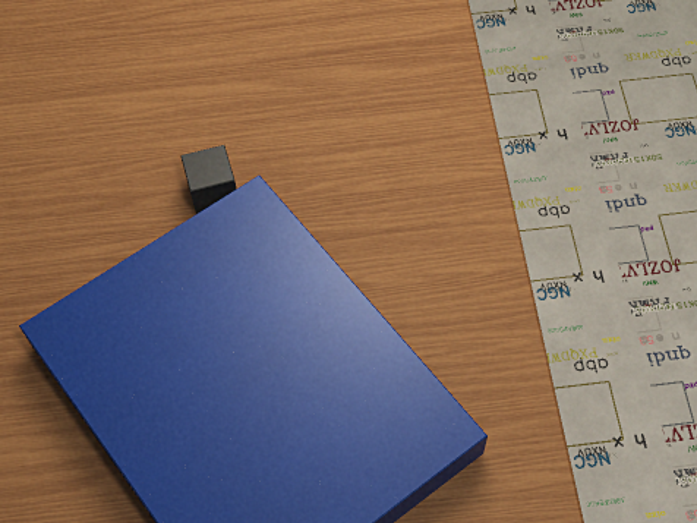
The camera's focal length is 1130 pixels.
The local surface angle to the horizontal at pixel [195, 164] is 0°.
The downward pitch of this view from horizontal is 61°.
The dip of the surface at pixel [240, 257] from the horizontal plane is 0°.
